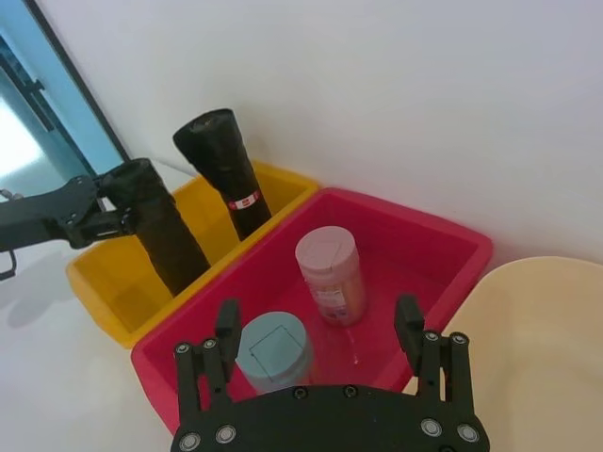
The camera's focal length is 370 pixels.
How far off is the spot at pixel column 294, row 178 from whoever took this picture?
It's 0.420 metres away.

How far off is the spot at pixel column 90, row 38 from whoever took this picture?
It's 0.586 metres away.

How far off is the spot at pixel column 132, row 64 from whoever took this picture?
It's 0.546 metres away.

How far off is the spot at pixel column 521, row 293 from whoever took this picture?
It's 0.258 metres away.

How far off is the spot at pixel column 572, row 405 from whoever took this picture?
It's 0.242 metres away.

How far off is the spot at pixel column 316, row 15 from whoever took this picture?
It's 0.277 metres away.

